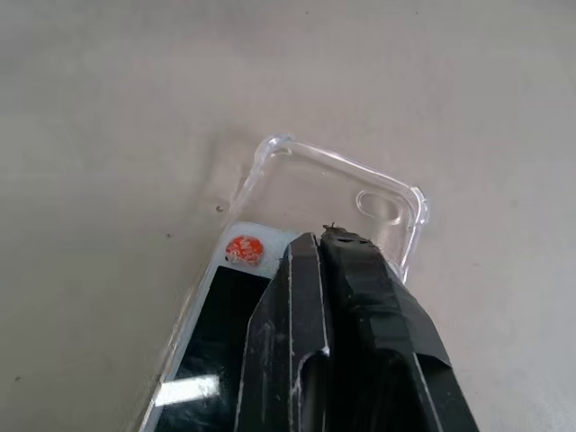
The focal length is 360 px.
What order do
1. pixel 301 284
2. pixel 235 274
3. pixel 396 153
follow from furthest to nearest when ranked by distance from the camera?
pixel 396 153, pixel 235 274, pixel 301 284

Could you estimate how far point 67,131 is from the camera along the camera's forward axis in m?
0.114

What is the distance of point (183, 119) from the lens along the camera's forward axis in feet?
0.395

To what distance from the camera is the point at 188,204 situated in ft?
0.360

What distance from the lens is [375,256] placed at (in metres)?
0.073

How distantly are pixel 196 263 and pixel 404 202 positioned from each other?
0.069m

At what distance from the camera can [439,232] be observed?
11.4 centimetres

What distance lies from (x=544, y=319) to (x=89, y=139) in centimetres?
15.2

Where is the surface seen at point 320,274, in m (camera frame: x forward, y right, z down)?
(0.073, 0.008, 0.012)

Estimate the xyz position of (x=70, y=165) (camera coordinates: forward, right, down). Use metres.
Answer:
(0.110, -0.067, -0.016)

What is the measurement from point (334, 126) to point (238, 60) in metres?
0.044

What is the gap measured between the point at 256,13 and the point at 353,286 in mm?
124

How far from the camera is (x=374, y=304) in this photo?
6.1 cm

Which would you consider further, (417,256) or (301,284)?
(417,256)

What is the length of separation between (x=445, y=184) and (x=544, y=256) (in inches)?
1.51

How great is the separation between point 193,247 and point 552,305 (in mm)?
110

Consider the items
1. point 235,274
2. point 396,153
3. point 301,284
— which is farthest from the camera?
point 396,153

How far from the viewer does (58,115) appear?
11.6cm

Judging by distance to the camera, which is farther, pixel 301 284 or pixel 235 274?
pixel 235 274

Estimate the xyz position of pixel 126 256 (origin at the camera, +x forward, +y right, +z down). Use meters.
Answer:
(0.101, -0.045, 0.012)

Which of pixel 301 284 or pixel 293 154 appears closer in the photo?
pixel 301 284

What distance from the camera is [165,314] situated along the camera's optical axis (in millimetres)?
96

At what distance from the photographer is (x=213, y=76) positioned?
12.8 centimetres
